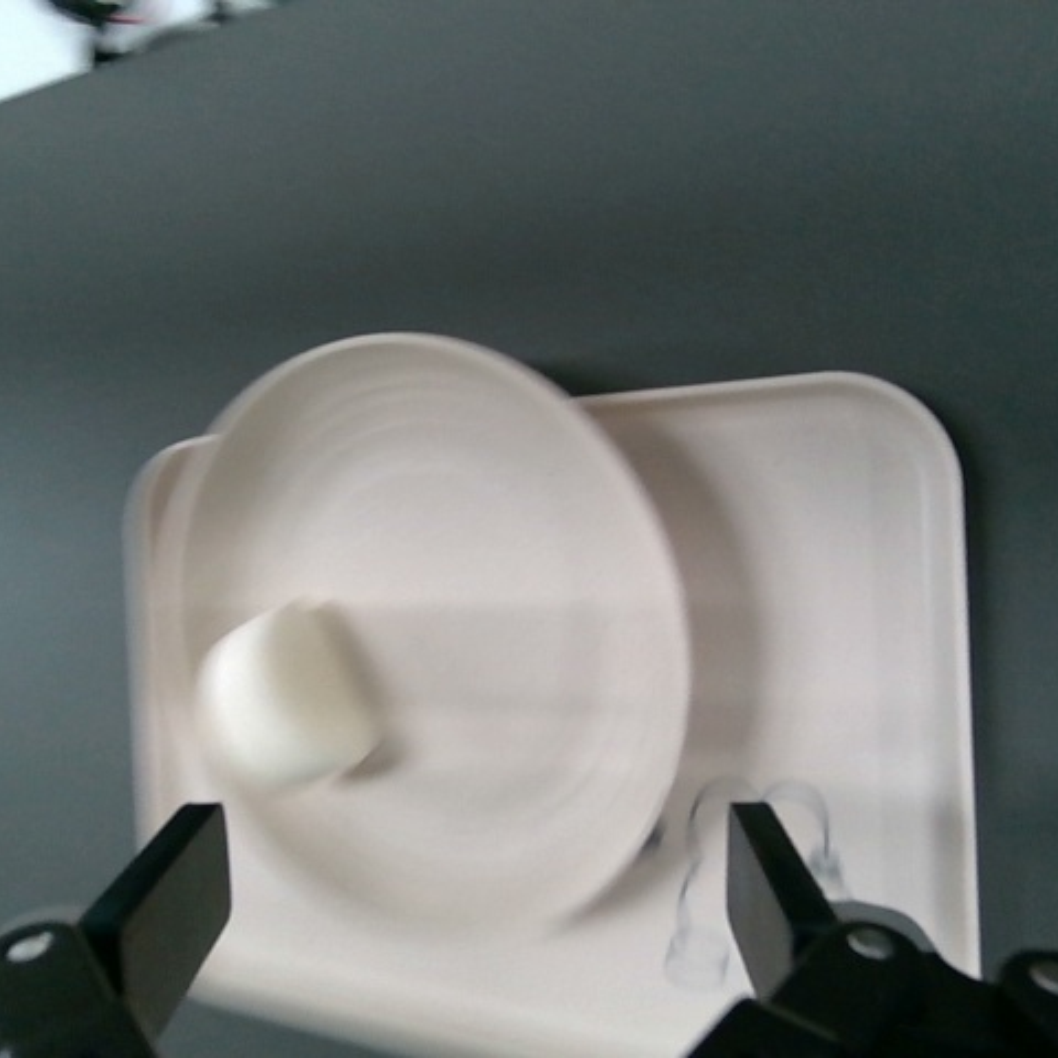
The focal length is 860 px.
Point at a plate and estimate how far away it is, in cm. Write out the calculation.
Position in the image: (411, 483)
Opposite edges: (427, 338), (427, 920)
Apparent size = 920 - 338 = 582 px
Real size ~ 20.0 cm
Depth = focal length * real size / apparent size = 860 * 20.0 / 582 = 29.6 cm
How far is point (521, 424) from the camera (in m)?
0.285
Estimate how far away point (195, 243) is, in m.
0.343
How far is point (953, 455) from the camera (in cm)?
23.3
